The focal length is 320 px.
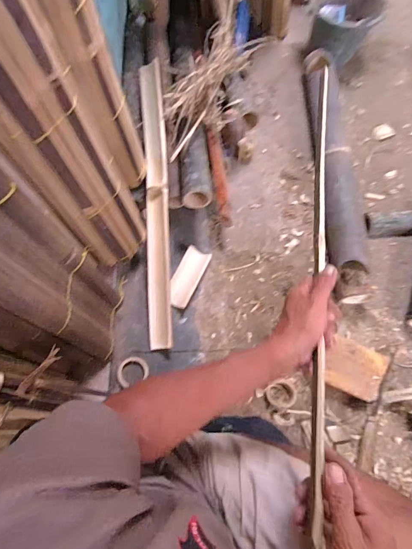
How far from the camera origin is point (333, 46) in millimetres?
1090

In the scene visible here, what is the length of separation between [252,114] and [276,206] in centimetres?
25.5

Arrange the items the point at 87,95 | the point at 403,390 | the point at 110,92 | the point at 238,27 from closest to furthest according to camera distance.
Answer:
the point at 87,95 < the point at 110,92 < the point at 403,390 < the point at 238,27

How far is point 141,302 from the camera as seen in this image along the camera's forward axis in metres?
0.78

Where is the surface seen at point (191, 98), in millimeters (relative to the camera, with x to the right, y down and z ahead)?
(-37, -422, 777)

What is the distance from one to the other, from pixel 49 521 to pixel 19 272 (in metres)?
0.37

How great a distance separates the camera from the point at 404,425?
75.8 cm

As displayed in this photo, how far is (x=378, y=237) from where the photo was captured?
92.2 centimetres

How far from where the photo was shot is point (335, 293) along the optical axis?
0.83m

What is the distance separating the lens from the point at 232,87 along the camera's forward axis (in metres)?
0.91

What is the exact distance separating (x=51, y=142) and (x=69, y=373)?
40.1cm

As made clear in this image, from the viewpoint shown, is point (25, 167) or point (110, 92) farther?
point (110, 92)

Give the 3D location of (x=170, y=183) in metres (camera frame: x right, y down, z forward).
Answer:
(-0.090, -0.227, 0.805)

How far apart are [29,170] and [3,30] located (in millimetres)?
176

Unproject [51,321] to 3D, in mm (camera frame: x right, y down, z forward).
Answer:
(-248, 74, 504)

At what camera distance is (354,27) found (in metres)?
1.06

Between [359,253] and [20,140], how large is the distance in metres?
0.75

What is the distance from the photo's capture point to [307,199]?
3.161 feet

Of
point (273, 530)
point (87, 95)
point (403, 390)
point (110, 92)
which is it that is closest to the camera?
point (273, 530)

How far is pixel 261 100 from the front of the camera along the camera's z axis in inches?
42.00

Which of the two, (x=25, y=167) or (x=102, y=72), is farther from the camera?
(x=102, y=72)

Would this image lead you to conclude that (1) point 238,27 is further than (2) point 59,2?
Yes

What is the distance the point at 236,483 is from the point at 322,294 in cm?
27.8
